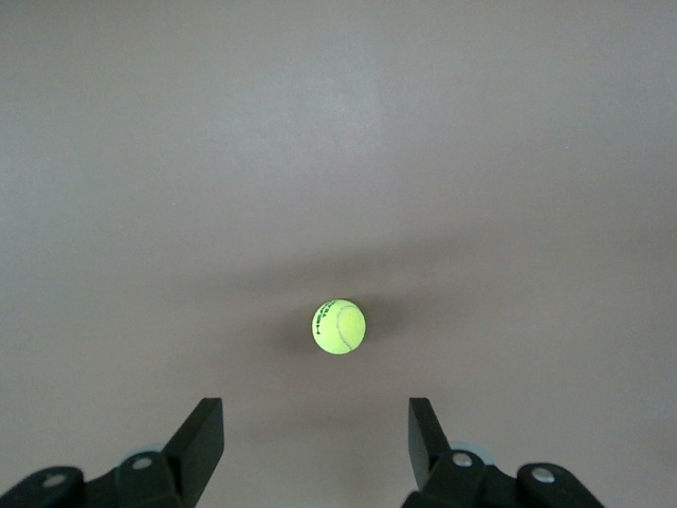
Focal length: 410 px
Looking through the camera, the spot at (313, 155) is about 19 inches away.
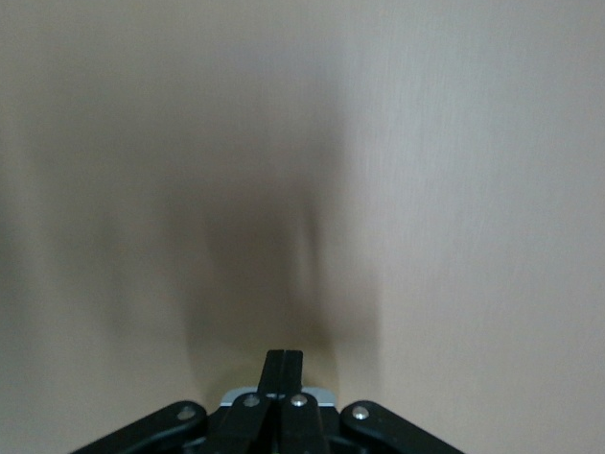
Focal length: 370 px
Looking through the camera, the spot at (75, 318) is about 6 inches away.
